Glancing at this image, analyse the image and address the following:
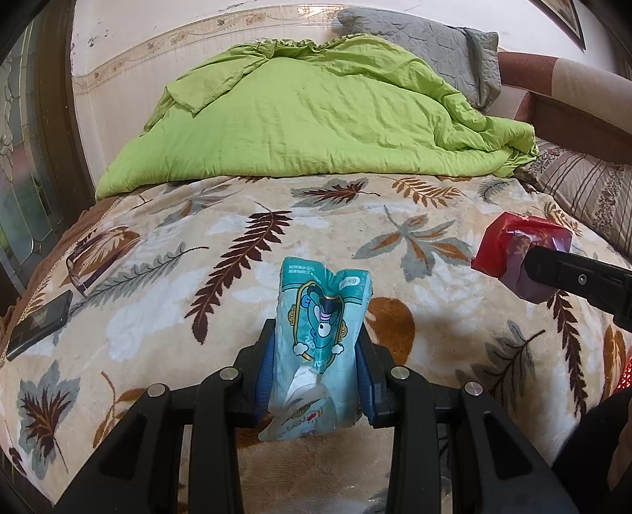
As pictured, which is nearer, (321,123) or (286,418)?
(286,418)

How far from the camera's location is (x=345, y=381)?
0.278 ft

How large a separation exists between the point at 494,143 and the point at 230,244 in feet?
2.294

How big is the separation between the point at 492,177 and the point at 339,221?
512 millimetres

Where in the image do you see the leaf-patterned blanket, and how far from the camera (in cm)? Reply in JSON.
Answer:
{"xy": [276, 236], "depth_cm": 30.8}

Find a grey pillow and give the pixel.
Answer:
(429,46)

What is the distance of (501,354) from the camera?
14.7 cm

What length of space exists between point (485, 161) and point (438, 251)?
45.6 centimetres

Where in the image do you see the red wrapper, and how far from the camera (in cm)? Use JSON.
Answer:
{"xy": [514, 244], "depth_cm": 9.6}

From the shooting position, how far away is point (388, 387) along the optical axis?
0.072 m

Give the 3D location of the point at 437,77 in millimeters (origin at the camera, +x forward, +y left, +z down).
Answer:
(540, -370, -549)

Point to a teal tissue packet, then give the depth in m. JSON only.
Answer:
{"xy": [321, 312], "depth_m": 0.100}

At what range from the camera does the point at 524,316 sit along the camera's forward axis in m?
0.172

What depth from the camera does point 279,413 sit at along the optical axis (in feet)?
0.259

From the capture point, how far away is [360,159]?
0.491 metres

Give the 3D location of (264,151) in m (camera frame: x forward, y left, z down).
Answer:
(0.483, 0.109, -0.222)

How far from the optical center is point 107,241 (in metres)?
0.299

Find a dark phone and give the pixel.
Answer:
(39,324)

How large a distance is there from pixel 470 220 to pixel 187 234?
15.72 inches

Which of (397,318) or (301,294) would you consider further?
(397,318)

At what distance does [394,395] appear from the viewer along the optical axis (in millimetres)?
68

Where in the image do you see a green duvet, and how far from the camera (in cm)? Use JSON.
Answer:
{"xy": [317, 115], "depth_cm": 52.7}

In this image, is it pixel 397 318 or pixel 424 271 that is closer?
pixel 397 318
